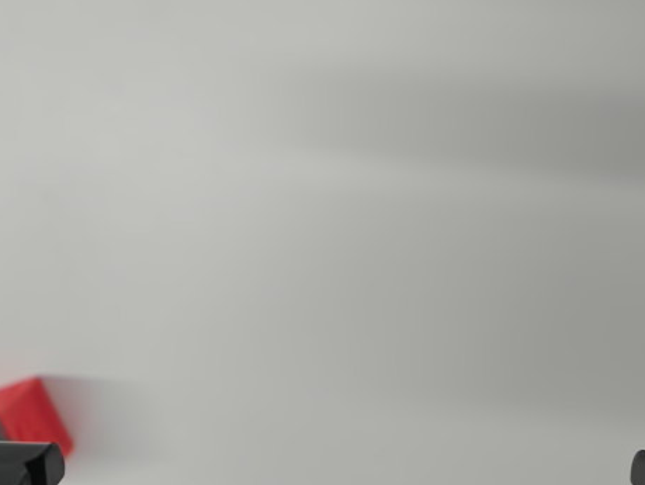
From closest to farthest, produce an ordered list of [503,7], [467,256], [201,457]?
[503,7], [467,256], [201,457]

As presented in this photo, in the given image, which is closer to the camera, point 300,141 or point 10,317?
point 300,141

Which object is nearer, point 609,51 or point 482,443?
point 609,51

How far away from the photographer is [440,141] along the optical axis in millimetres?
413

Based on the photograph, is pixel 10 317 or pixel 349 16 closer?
pixel 349 16

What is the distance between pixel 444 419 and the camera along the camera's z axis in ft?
1.464

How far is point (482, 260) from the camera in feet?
1.395

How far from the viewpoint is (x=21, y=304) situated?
17.49 inches

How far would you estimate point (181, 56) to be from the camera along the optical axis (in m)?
0.412

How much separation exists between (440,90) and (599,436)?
0.240 meters

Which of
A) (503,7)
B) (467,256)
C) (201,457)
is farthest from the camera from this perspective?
(201,457)

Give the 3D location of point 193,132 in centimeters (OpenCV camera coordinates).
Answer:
(-7.4, -6.3, 41.9)

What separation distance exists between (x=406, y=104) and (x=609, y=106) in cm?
11.6

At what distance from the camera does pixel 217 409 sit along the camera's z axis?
45.2 centimetres

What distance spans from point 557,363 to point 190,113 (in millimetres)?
268

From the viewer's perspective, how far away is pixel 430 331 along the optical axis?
435 millimetres

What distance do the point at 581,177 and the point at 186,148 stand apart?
0.231 meters

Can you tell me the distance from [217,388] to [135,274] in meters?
0.087

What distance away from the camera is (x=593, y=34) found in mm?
397

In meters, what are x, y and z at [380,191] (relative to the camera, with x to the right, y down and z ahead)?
(0.034, -0.030, 0.421)

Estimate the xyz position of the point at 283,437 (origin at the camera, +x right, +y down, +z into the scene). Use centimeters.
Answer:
(-2.5, 12.5, 45.4)

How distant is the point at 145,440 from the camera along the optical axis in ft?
1.503

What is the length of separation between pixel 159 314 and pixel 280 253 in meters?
0.084
